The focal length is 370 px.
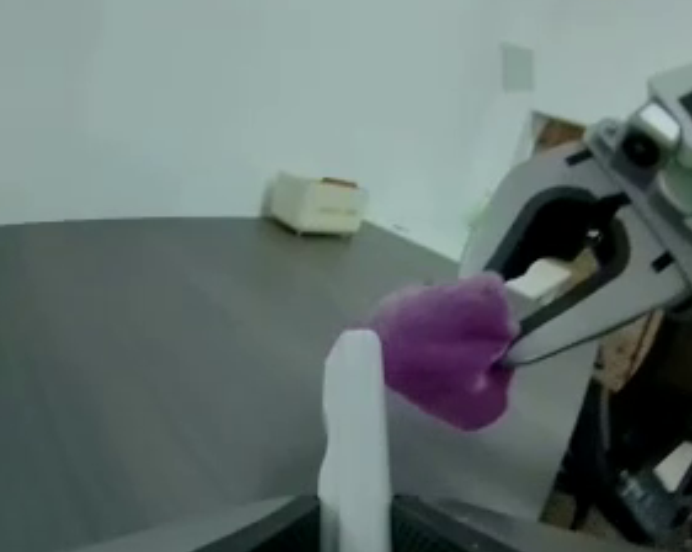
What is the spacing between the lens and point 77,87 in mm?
519

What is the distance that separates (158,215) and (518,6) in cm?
182.7

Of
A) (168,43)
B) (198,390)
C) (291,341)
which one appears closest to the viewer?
(198,390)

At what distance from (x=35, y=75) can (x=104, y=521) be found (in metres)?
0.65

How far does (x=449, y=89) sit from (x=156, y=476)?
1.51 m

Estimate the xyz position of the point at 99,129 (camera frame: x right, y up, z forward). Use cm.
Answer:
(-43.3, 26.9, 57.6)

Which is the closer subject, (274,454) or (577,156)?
(577,156)

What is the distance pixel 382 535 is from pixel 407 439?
9.43 inches

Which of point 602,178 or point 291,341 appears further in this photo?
point 291,341

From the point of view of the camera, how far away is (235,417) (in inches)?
11.13

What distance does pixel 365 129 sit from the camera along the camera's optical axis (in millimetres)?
1093

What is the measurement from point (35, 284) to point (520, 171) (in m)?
0.51

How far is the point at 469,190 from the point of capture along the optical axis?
1802mm

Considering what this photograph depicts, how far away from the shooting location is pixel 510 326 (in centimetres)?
14.5

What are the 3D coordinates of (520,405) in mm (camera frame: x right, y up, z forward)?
(215, -155, 411)

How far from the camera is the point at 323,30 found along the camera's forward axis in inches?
33.13

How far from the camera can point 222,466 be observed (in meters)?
0.23

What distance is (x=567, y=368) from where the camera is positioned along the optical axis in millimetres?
552

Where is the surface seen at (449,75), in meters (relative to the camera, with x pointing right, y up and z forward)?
(0.383, 0.761, 1.303)

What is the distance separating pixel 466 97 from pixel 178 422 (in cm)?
159.9

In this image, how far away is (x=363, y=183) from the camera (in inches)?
46.55

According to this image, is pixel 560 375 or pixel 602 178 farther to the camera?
pixel 560 375

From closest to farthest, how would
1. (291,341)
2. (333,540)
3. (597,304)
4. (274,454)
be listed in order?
1. (333,540)
2. (597,304)
3. (274,454)
4. (291,341)
